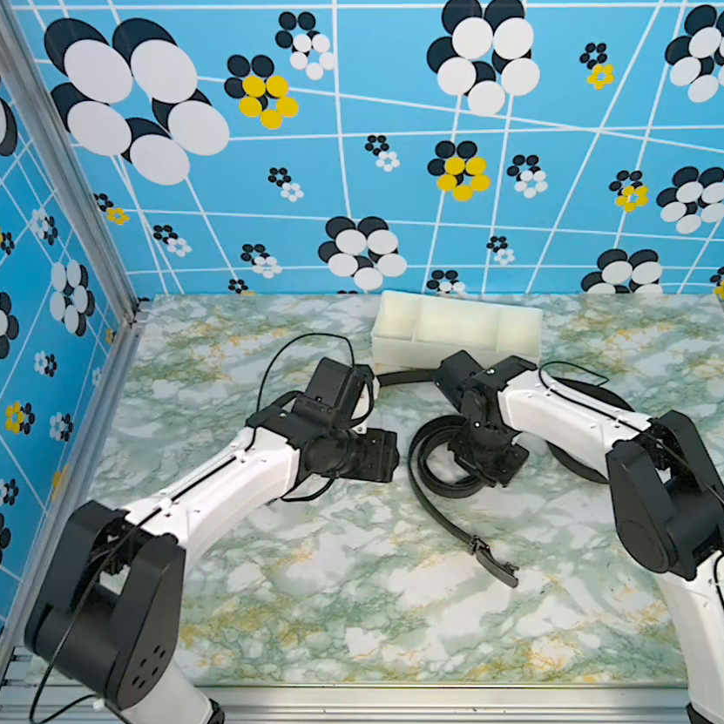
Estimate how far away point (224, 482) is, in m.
0.551
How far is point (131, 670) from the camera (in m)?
0.448
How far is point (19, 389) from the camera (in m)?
0.905
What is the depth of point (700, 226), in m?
1.126
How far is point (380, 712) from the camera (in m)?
0.815
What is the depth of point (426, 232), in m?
1.143
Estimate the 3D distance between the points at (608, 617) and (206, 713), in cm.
52.4
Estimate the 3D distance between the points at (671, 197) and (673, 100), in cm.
18.0
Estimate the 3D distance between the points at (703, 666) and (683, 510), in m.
0.176
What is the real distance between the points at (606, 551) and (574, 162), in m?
0.607
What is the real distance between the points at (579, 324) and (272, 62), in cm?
69.2
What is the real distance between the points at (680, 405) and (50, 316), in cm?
104.5
